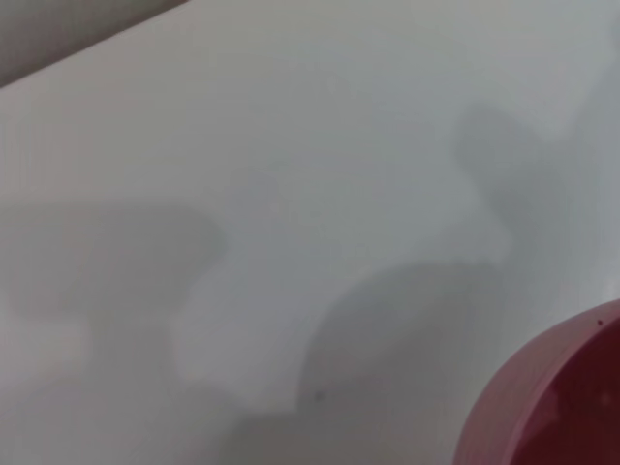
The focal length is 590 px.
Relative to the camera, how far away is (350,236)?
0.938ft

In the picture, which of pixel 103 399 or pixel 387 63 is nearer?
pixel 103 399

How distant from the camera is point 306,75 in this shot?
1.039 ft

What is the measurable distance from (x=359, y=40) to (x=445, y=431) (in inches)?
8.33

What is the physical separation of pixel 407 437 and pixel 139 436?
111 millimetres

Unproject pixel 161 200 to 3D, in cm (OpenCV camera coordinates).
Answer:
(-6.5, -1.6, 27.2)

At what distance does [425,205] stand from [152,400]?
161 millimetres

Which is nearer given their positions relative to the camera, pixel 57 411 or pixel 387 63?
pixel 57 411

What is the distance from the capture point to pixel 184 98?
29.5 centimetres

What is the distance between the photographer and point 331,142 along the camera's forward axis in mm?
304

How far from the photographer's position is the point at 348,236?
286 mm

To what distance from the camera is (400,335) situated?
10.73 inches

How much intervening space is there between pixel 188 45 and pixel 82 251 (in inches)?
4.84

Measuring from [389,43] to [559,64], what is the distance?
0.355ft

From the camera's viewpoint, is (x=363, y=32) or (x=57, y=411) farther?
(x=363, y=32)

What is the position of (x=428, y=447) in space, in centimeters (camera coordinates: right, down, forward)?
(5.4, 9.2, 25.6)

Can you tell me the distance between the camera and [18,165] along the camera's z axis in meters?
0.26

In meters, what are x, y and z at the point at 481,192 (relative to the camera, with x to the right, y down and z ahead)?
(0.094, -0.023, 0.313)

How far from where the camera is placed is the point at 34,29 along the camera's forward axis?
29.2 centimetres

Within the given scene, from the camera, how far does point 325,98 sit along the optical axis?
314 millimetres

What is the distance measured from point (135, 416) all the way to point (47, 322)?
5.2 centimetres
